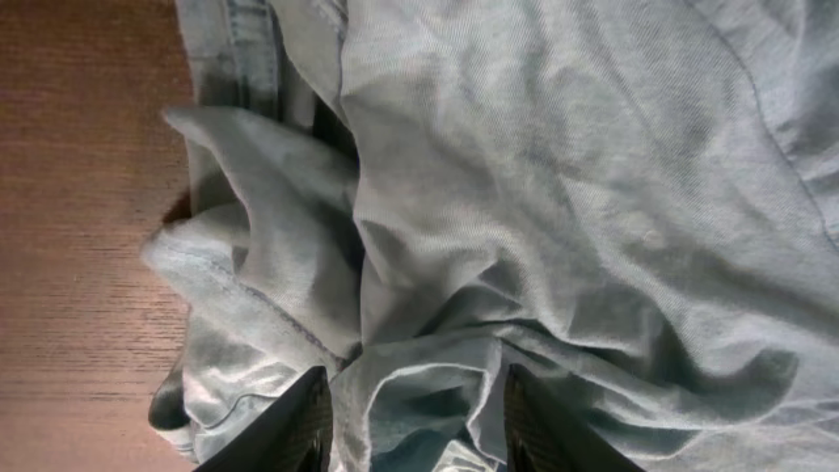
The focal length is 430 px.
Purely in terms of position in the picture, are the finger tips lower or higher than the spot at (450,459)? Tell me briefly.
In the picture, the finger tips appear higher than the spot at (450,459).
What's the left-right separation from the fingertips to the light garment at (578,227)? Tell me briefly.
I'd say 1.8 in to the right.
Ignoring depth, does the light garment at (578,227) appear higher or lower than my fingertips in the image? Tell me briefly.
The light garment at (578,227) is higher in the image.
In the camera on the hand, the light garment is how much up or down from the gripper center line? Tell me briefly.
Roughly 0.9 in up.
